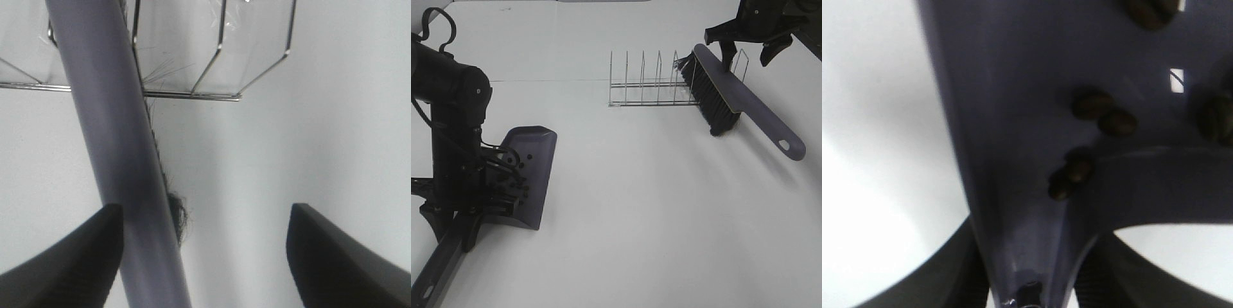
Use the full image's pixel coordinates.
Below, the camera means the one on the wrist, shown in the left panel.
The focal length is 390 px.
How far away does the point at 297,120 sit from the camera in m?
0.262

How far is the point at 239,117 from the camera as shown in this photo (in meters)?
0.261

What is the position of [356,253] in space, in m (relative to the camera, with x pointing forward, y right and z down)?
(0.094, 0.035, 0.024)

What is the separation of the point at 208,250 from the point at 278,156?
8.0 cm

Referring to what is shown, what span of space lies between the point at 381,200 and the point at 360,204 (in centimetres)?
1.6

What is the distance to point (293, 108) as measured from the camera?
0.261 metres

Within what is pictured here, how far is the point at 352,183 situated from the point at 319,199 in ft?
0.084

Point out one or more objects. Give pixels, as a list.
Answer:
- brush (116, 160)

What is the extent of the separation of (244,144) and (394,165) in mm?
107

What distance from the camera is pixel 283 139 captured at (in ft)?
0.865

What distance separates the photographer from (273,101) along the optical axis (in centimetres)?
26.0

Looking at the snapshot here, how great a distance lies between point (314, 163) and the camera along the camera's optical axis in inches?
10.55

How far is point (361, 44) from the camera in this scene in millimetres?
259

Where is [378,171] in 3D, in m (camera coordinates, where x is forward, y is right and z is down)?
(0.274, 0.119, 0.012)

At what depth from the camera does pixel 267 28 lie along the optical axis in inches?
10.13
